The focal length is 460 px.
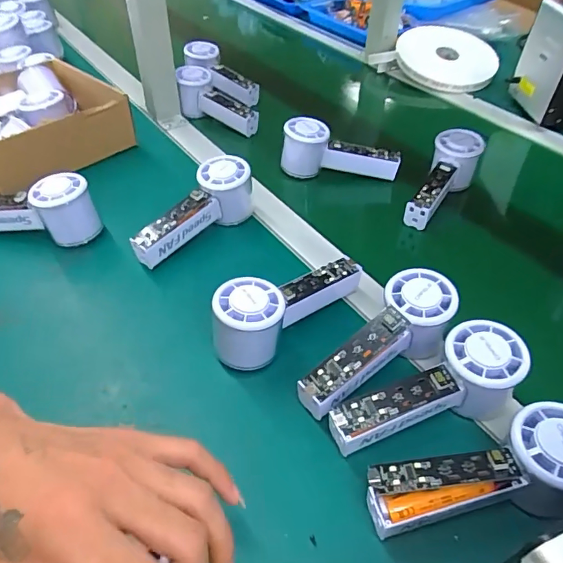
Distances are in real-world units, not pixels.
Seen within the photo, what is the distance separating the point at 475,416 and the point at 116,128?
1.779ft

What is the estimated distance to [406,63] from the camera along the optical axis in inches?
32.99

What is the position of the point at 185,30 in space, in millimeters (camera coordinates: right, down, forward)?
(-215, -562, 1035)

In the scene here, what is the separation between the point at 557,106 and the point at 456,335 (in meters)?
0.542

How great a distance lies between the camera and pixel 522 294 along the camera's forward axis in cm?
51.5

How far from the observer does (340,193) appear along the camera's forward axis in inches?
24.76

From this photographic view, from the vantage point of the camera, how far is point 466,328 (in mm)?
351

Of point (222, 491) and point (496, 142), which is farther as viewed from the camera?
point (496, 142)

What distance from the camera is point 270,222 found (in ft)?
1.764

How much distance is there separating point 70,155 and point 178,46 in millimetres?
506

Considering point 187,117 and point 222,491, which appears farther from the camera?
point 187,117

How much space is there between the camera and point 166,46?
2.056ft

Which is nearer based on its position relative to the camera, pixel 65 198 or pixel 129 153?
pixel 65 198

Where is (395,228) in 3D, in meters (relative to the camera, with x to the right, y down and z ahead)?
(0.152, -0.071, 0.621)

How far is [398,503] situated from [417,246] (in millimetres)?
332

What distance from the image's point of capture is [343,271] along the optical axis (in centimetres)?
43.4

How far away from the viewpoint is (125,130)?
2.034 feet

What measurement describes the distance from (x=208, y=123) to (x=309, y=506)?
58.4cm

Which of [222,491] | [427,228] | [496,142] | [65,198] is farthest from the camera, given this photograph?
[496,142]

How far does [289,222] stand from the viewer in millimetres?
538

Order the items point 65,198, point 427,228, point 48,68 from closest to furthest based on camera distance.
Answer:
point 65,198, point 427,228, point 48,68

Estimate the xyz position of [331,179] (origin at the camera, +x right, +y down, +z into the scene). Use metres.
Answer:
(0.067, -0.137, 0.622)

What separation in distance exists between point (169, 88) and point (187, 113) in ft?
0.158
